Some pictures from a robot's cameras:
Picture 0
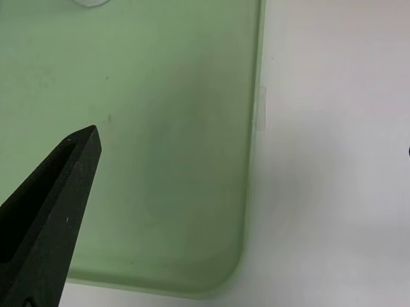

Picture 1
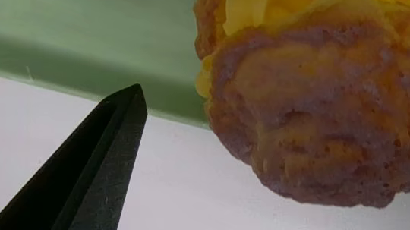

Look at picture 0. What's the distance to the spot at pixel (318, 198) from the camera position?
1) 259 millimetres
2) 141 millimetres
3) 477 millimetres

1)

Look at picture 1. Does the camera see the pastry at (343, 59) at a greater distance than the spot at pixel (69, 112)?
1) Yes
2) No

2)

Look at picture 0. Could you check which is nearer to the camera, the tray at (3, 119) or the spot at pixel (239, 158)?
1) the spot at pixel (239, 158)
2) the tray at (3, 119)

1)

